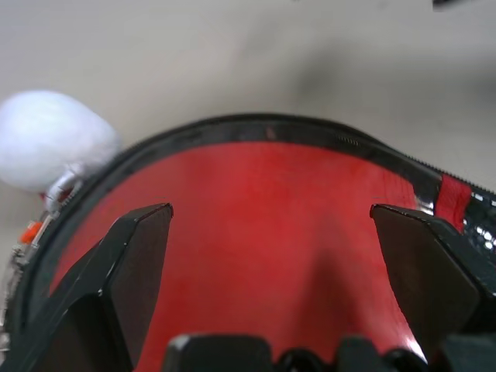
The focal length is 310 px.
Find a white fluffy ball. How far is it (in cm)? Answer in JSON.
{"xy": [50, 133], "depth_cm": 15.2}
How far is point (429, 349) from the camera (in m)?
0.071
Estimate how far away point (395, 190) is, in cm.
13.1
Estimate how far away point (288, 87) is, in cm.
20.9
